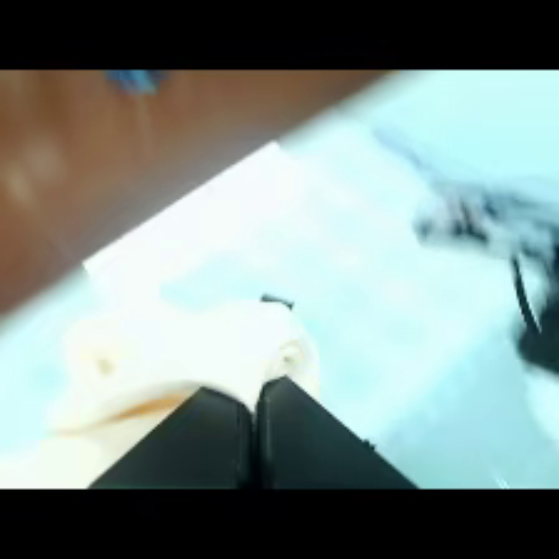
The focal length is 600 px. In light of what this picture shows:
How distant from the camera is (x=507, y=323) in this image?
64.0 cm

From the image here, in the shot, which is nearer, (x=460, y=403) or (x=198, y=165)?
(x=460, y=403)

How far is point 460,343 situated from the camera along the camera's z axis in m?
0.626

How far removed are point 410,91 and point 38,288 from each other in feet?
1.836

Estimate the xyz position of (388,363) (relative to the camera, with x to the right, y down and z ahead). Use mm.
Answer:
(130, 75, 611)

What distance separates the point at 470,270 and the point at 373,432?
23.0cm

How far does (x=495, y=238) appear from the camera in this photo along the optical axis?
0.700m

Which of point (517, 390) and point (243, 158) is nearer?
point (517, 390)

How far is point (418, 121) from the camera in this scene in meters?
0.804

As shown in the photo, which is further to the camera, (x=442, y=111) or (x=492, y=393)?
(x=442, y=111)

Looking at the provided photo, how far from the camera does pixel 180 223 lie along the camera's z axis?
2.330 feet

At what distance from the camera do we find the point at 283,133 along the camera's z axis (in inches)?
31.18

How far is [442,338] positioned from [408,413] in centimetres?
9.6

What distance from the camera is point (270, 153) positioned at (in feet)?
2.551

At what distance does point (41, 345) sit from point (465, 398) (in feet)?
1.404

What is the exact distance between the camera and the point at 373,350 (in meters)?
0.618

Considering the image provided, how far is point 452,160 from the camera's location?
766 millimetres

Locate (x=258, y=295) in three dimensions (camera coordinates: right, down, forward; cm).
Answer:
(-0.3, 0.7, 65.2)

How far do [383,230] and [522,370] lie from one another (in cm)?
22.0

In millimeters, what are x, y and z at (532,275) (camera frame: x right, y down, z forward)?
(306, -15, 674)

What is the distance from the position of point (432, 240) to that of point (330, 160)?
173 millimetres
